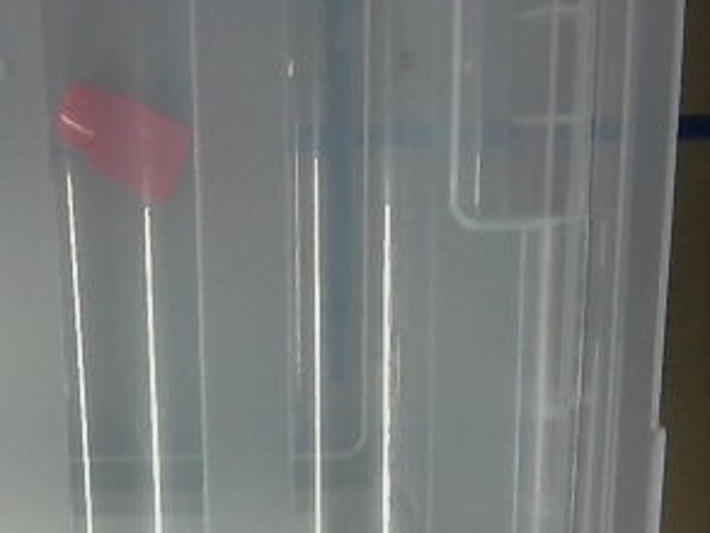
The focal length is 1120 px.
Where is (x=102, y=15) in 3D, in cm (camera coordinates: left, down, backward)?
(8.6, -8.5, -38.7)

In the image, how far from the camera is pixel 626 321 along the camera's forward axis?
1.012ft

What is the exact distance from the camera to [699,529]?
502 mm

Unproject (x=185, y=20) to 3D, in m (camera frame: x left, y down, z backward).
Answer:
(0.059, -0.084, -0.392)

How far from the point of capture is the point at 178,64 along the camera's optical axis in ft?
1.286

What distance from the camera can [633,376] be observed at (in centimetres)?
30.7

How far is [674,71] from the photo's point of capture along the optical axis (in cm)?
29.5

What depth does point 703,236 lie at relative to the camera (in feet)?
1.594

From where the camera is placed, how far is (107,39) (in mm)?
388

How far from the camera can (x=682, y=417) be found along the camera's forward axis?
495mm

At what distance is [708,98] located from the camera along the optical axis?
18.88 inches

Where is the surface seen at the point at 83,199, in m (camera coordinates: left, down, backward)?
(0.095, -0.023, -0.391)
